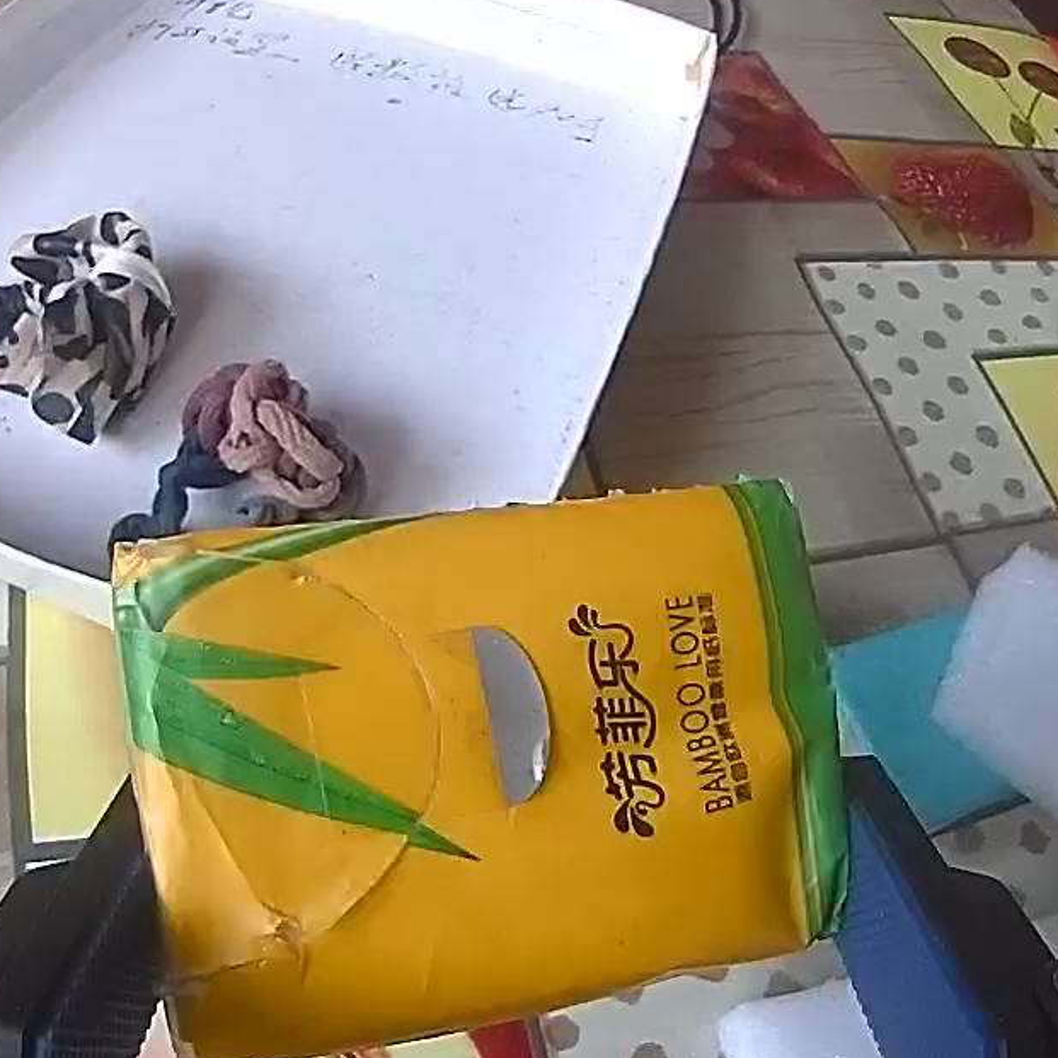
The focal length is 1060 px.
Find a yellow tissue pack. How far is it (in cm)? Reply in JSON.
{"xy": [488, 769], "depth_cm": 9.6}
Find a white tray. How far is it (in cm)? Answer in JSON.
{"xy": [351, 155], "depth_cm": 35.6}
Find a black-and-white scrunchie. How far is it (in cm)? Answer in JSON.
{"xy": [70, 317], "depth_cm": 23.7}
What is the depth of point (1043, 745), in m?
0.21
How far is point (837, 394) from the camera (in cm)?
33.1
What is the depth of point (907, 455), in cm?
32.1
